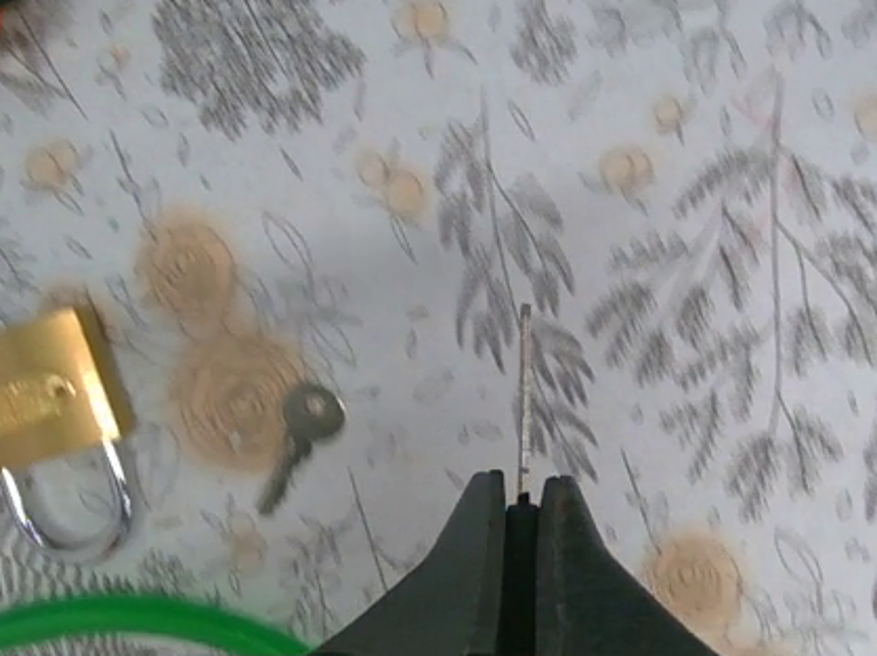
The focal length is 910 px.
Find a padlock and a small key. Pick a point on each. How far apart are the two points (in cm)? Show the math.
Padlock: at (32, 384), depth ≈ 25.3 cm
Small key: at (309, 405), depth ≈ 26.5 cm
Offset across the image ≈ 7.6 cm
Depth offset = 26.5 - 25.3 = 1.2 cm
Distance = sqrt(offset across the image^2 + depth offset^2) = sqrt(7.6^2 + 1.2^2) = 7.7 cm
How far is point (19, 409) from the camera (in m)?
0.254
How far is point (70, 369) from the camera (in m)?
0.253
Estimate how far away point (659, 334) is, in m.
0.255
